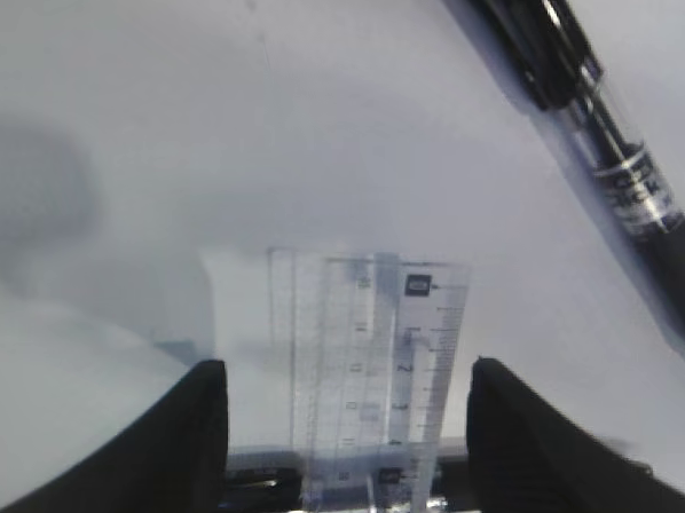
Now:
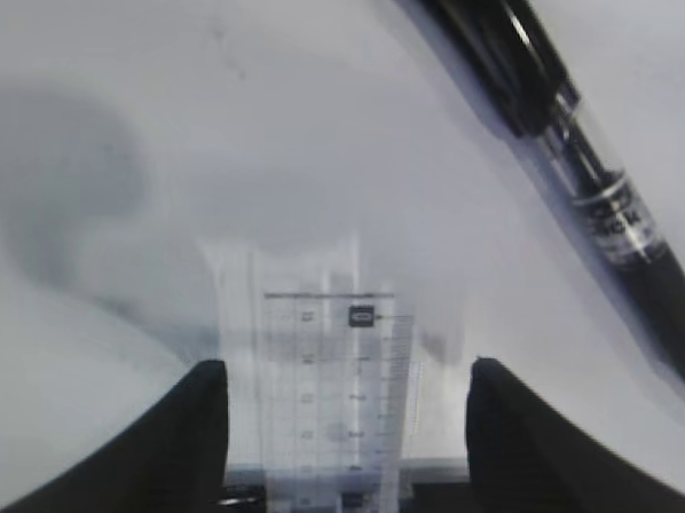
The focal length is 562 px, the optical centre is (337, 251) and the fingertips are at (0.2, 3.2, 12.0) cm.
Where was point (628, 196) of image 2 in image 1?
[648, 166]
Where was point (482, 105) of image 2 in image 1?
[506, 79]
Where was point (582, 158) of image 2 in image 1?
[604, 130]
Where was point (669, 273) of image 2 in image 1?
out of view
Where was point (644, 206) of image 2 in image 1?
[662, 177]
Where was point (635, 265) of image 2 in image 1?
[653, 234]
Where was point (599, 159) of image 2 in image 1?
[620, 131]
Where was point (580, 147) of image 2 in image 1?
[602, 118]
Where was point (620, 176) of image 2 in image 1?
[639, 148]
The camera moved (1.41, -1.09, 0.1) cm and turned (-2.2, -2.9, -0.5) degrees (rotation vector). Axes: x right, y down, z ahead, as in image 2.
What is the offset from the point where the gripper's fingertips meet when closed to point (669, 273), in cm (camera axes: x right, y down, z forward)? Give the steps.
In image 1: out of view, so can't triangulate
Depth by eye ≈ 11.8 cm
Right of the camera = (x - centre x) * depth / focal length = (669 - 337) * 11.8 / 562 = 7.0 cm
Down from the camera = (y - centre y) * depth / focal length = (273 - 251) * 11.8 / 562 = 0.5 cm
Offset = (right, down, depth) - fingertips = (7.0, 0.5, 11.8) - (0.2, 3.2, 12.0) = (6.8, -2.7, -0.2) cm
Between the fingers? no
